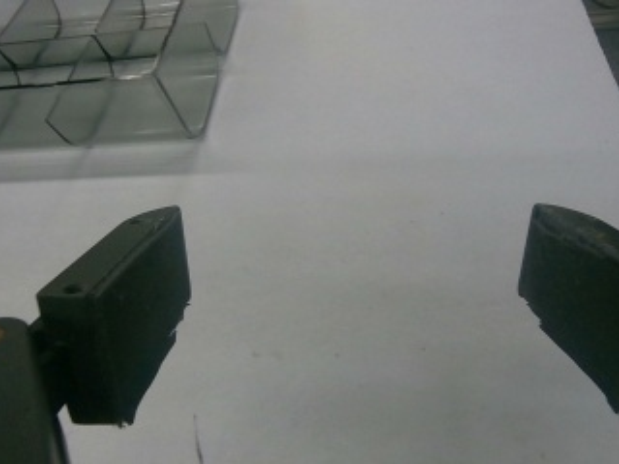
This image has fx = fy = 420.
Distance from camera to the spot at pixel column 397, row 246 minus distance to the spot at pixel column 86, row 370: what is it, in centimeters? Answer: Around 9.1 cm.
So which is further, the spot at pixel column 480, row 190 or the spot at pixel column 279, row 105? Answer: The spot at pixel column 279, row 105.
The spot at pixel column 511, row 347 from the spot at pixel column 180, row 414, distance, in centimeters? Answer: Around 11.0 cm.
Let me know the depth of the spot at pixel column 511, row 347. [centimeters] Answer: Around 13.3 cm.
what's the real distance the spot at pixel column 86, row 370 to the spot at pixel column 397, row 246
[centimeters] Answer: Around 11.5 cm.
The spot at pixel column 480, row 190 and the spot at pixel column 279, row 105: distance, in centimeters? Answer: Around 10.3 cm.
What's the camera's distance to the spot at pixel column 368, row 345, in centimeters? Answer: Around 14.1 cm.
